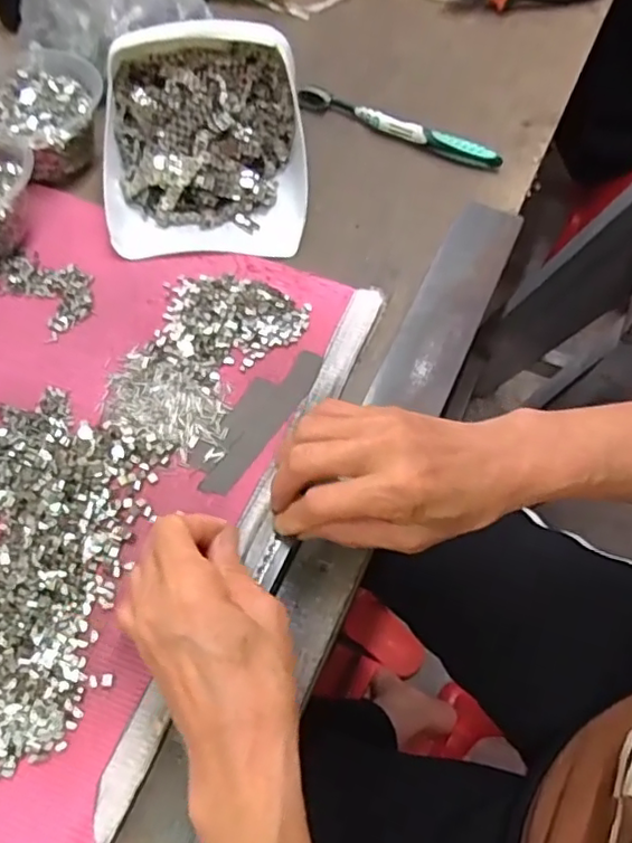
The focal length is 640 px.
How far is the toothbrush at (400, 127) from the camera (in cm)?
54.5
